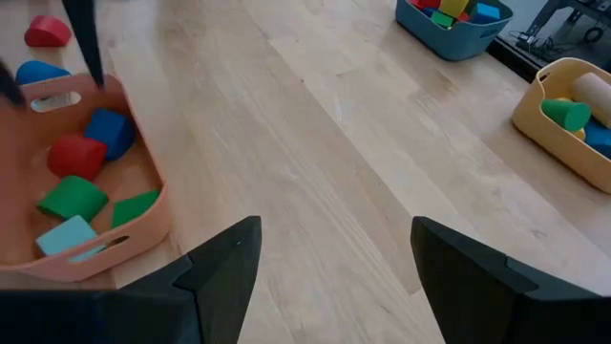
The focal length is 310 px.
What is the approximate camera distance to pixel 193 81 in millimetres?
349

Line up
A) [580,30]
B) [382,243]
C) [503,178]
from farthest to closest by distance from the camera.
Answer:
[580,30] > [503,178] > [382,243]

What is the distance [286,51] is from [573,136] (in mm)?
335

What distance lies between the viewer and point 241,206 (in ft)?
0.87

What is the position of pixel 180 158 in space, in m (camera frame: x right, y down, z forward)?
(-0.118, -0.014, 0.286)

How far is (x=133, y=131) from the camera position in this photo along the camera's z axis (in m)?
0.28

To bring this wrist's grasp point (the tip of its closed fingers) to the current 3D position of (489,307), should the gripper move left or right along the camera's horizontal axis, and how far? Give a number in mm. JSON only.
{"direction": "right", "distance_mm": 29}

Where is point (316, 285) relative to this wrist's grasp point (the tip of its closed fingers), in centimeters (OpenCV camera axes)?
(-0.5, 6.6, 12.4)

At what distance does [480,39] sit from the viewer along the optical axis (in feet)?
1.33

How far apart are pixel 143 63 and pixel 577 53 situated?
2760mm

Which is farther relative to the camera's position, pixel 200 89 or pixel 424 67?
pixel 424 67

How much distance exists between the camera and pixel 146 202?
23.0 centimetres

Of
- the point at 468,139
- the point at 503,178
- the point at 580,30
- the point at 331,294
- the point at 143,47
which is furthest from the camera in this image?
the point at 580,30

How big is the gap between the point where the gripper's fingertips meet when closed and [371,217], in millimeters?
172

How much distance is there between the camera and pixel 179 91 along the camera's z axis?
0.34 metres

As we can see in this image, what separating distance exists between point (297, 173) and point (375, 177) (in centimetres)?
7.6

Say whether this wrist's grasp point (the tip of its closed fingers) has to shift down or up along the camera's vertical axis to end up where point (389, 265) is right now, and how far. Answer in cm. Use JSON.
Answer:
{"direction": "down", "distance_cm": 5.6}

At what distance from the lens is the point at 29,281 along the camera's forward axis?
211 millimetres

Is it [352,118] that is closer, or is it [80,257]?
[80,257]

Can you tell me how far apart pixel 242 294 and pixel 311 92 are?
0.30 meters

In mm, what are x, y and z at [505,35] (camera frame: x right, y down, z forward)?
(288, -200, 450)

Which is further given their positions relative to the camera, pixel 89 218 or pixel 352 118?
pixel 352 118

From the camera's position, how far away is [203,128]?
1.020 feet

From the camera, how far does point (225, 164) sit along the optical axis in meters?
0.29

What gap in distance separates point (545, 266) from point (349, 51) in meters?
0.33

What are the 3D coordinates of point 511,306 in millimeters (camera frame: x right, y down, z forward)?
(40, 27, 61)

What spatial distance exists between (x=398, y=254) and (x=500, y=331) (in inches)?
7.78
